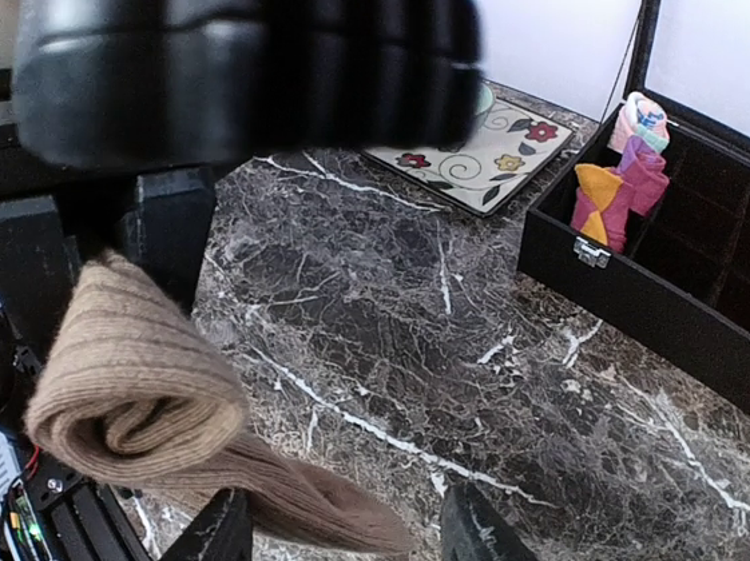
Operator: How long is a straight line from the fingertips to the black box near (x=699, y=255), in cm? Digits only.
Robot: 38.8
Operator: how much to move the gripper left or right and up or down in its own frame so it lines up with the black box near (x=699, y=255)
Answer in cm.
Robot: right 30.8, down 3.9
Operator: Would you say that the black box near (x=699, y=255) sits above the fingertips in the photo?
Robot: yes
